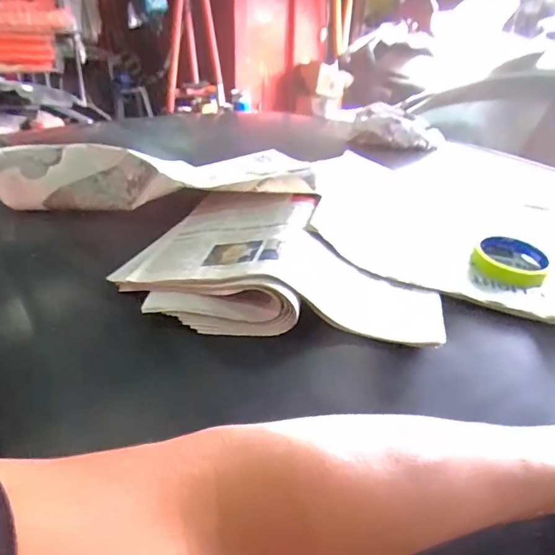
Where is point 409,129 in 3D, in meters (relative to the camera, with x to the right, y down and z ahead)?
(0.266, -0.298, 0.945)

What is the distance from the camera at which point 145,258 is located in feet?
1.645

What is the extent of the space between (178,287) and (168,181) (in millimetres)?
181

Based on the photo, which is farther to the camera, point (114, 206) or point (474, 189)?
point (474, 189)

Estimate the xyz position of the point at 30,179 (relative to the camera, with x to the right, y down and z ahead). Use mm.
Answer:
(-324, -129, 617)

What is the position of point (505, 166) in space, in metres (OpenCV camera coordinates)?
(0.441, -0.215, 0.909)

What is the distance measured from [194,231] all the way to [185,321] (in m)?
0.138

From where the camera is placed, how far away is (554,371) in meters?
0.430

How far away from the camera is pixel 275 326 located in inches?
16.69

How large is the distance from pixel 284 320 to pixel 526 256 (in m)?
0.330

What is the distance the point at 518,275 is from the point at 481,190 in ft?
1.372

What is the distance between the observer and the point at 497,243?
1.860 ft

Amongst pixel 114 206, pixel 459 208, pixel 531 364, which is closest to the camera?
pixel 531 364

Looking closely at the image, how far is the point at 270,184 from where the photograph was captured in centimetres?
55.1

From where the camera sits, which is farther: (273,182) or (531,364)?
(273,182)

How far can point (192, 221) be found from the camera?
0.553 metres

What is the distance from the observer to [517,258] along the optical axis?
1.855 ft

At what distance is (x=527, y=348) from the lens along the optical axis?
0.447m

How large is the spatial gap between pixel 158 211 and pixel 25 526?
1.526 feet

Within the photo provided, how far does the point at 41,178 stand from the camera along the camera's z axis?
61.4cm

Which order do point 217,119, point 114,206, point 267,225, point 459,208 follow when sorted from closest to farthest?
point 267,225 → point 114,206 → point 459,208 → point 217,119

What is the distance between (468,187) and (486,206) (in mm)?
49

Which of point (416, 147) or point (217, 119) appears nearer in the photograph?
point (416, 147)
